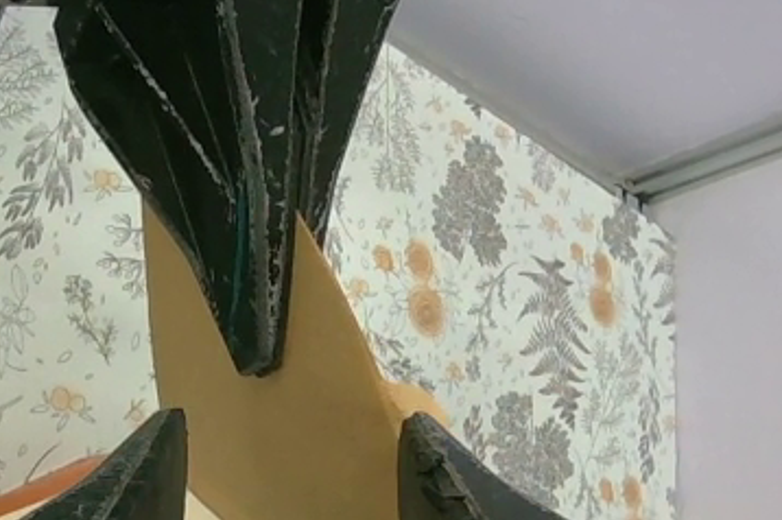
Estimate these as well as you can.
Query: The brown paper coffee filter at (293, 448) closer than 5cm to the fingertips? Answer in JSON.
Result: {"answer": true}
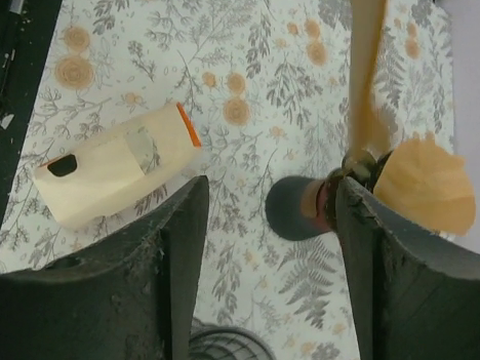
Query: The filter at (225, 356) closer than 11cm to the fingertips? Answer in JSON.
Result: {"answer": false}
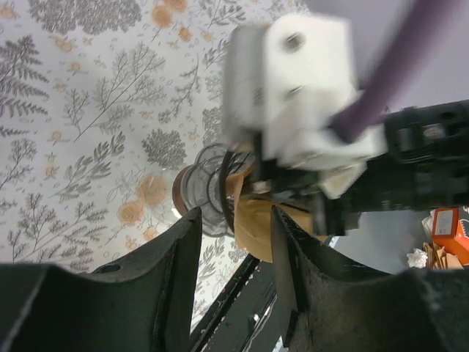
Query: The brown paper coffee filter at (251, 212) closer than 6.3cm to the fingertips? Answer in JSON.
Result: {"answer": true}
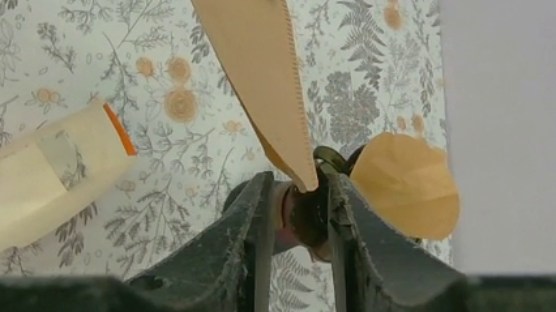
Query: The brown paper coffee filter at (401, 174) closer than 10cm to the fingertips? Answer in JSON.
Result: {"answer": false}
